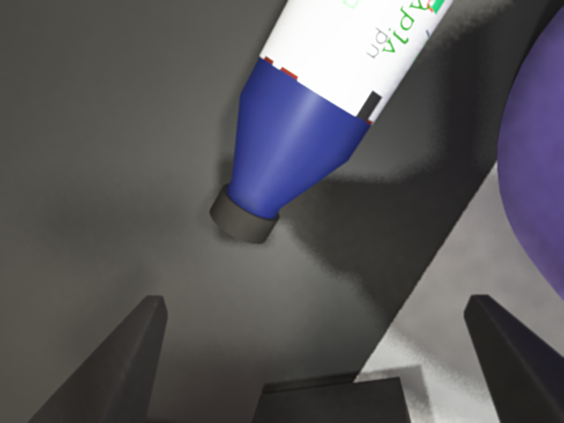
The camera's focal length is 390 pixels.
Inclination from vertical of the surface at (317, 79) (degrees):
88
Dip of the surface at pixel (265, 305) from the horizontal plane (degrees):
0
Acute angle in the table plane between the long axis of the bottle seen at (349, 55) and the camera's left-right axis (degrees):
59
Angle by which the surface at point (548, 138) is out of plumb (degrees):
3
